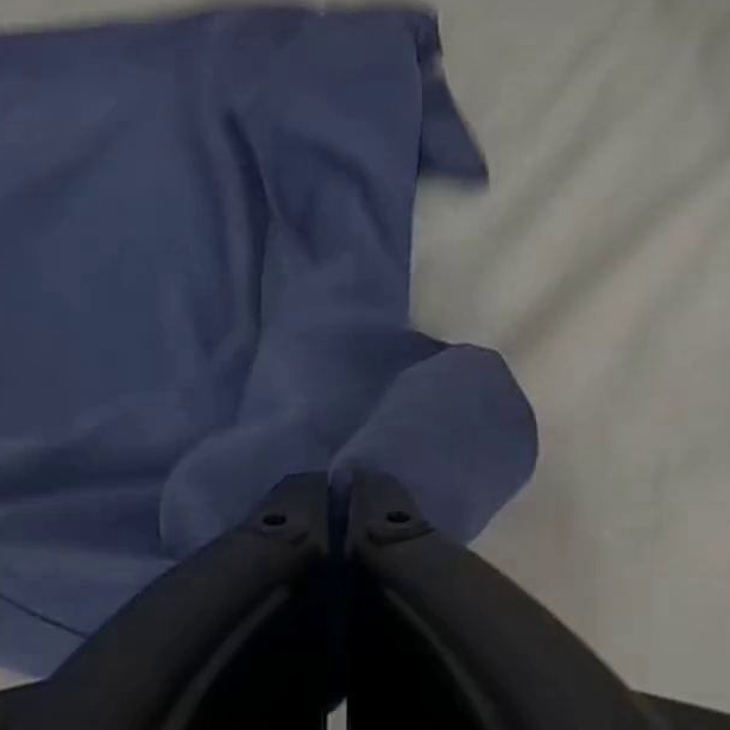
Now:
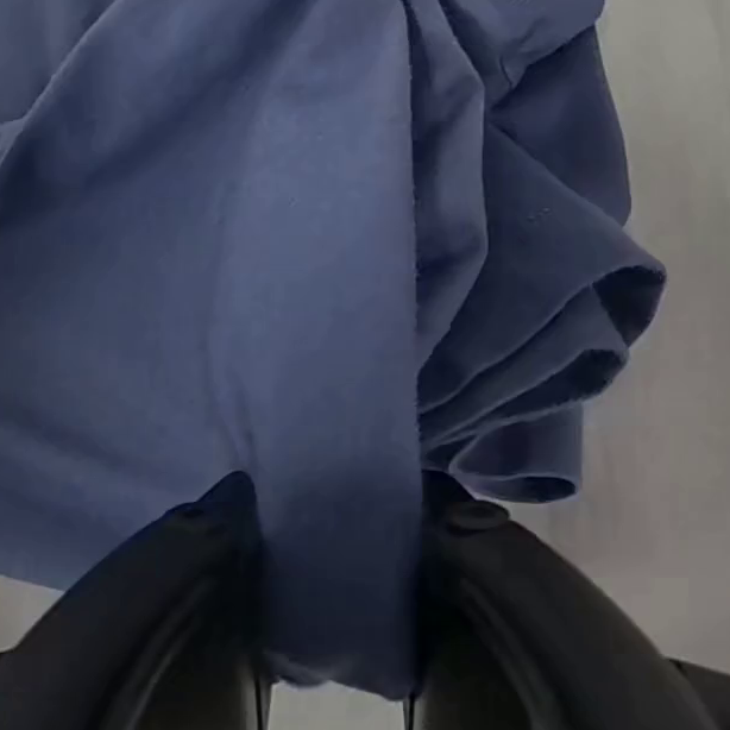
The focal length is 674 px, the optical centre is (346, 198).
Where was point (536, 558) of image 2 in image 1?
on the gripper
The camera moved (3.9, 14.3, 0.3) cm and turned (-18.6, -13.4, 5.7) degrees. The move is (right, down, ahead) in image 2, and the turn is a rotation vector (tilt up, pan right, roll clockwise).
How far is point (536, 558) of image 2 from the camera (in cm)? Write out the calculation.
In image 1: it moves with the camera, so can't triangulate
Depth by eye ≈ 7.3 cm
